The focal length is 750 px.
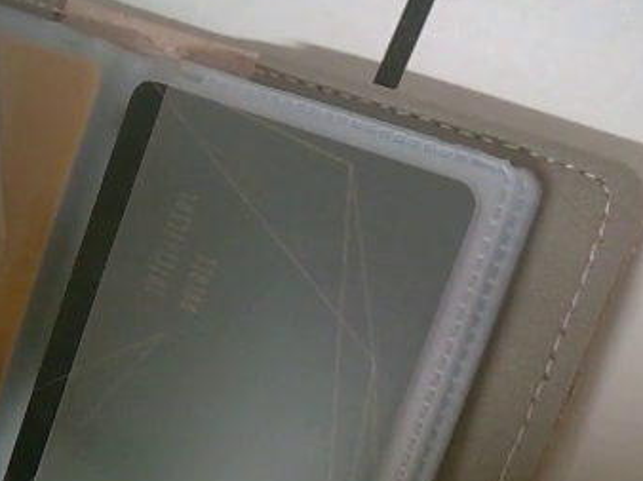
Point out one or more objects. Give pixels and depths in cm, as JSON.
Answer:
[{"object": "open holder", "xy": [560, 293], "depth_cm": 8.9}]

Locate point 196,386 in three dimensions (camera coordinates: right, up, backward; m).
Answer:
(-0.017, -0.020, -0.105)

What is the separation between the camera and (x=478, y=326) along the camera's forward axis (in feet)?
0.293

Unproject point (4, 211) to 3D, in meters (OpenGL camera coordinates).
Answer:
(-0.050, 0.004, -0.127)

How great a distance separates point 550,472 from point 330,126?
0.054 metres

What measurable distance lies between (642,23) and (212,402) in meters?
0.076

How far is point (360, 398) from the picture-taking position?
0.309 feet

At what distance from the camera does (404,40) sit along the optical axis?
0.363ft

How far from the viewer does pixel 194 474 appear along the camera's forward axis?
10.3 centimetres

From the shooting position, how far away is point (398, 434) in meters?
0.091

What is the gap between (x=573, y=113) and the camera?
9.7cm

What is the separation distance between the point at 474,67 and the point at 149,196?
0.163ft

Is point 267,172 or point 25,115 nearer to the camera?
point 267,172

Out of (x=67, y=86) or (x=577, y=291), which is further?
(x=67, y=86)

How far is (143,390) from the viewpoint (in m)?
0.108

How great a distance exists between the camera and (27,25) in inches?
5.22

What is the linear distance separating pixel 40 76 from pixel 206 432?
0.064 m

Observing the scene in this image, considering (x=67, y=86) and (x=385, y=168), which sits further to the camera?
(x=67, y=86)
